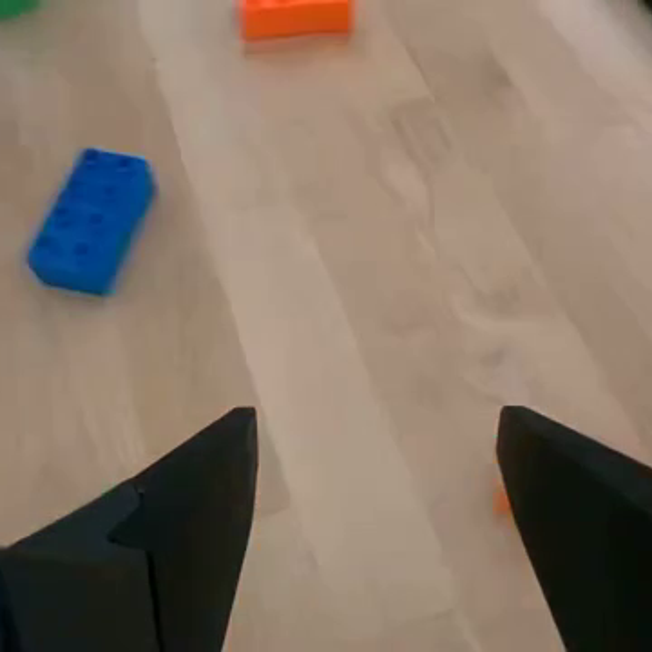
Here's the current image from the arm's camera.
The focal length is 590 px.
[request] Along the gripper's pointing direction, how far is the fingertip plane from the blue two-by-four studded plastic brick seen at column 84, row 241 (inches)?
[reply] The blue two-by-four studded plastic brick seen at column 84, row 241 is 5.5 inches ahead.
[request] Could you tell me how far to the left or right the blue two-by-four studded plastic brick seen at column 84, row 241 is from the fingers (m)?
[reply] About 0.107 meters left.
